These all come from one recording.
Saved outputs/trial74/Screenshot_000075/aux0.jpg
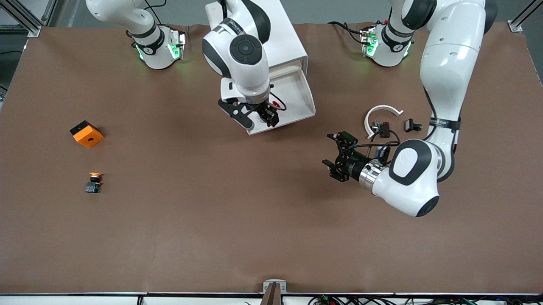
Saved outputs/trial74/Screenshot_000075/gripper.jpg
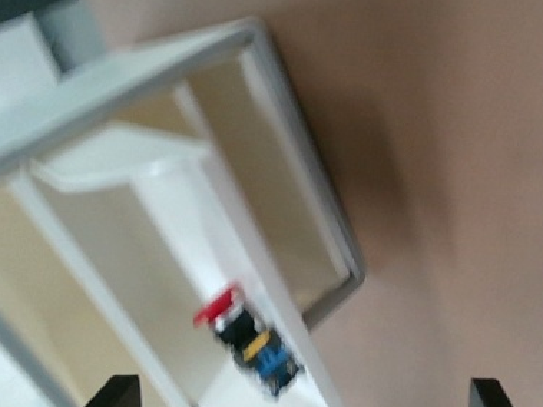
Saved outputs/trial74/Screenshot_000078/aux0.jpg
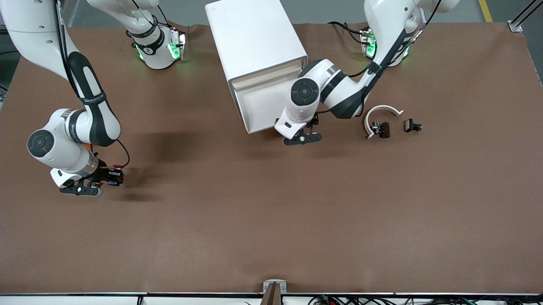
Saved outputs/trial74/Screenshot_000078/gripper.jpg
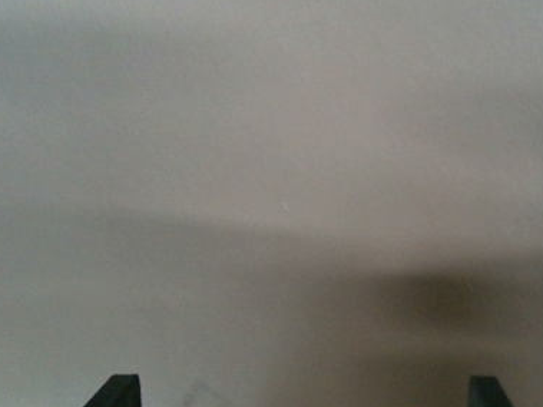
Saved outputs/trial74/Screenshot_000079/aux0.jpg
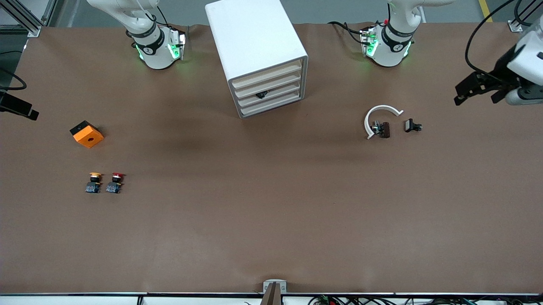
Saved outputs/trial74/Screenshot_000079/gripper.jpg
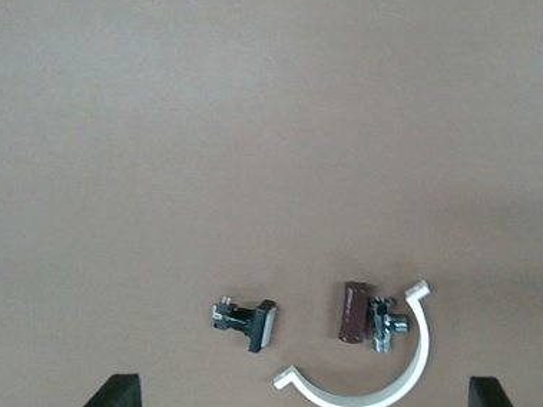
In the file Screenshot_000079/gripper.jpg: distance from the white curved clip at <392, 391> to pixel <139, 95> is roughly 42.0 cm
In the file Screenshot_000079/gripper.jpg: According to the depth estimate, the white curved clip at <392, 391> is 59.9 cm from the camera.
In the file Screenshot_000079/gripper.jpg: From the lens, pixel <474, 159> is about 56.9 cm away.
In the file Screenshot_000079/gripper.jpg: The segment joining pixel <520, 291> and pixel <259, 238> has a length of 29.2 cm.
